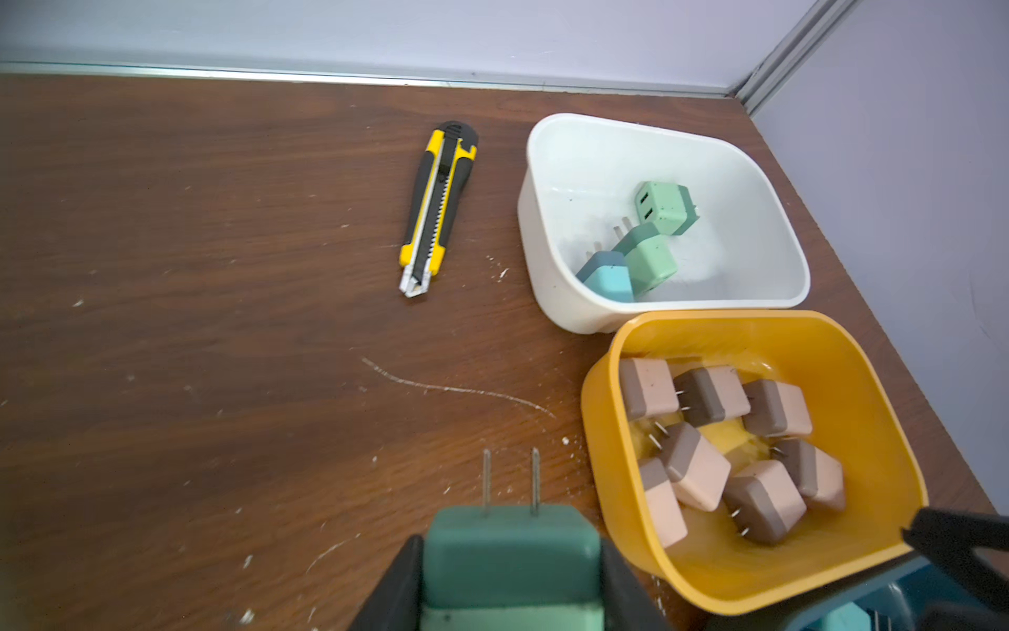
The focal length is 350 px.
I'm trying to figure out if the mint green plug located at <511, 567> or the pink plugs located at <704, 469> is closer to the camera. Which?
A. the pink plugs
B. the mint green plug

B

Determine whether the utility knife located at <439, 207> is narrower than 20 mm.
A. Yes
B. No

B

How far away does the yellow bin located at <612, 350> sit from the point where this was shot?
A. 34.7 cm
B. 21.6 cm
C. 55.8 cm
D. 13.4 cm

B

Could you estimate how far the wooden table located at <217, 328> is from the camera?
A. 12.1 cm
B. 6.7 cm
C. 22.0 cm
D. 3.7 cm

C

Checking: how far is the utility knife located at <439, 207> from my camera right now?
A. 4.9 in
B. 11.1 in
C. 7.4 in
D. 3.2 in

B

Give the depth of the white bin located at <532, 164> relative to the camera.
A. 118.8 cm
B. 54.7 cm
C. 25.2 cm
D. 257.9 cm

C

